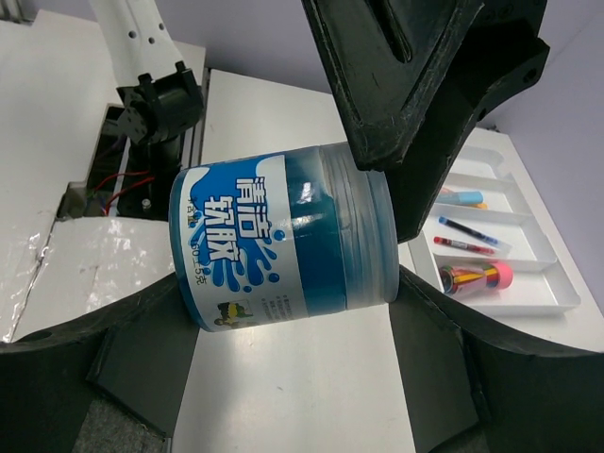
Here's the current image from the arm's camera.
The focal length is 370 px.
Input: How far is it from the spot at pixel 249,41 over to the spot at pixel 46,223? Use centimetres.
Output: Straight line: 47.0 cm.
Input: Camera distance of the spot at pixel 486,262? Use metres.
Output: Estimated at 0.571 m.
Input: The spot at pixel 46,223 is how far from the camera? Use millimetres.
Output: About 434 mm from the camera.
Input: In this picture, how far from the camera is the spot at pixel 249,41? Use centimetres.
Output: The spot at pixel 249,41 sits about 68.8 cm away.
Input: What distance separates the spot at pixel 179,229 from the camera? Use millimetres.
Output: Roughly 113 mm from the viewpoint.
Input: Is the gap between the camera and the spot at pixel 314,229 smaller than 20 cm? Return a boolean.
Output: True
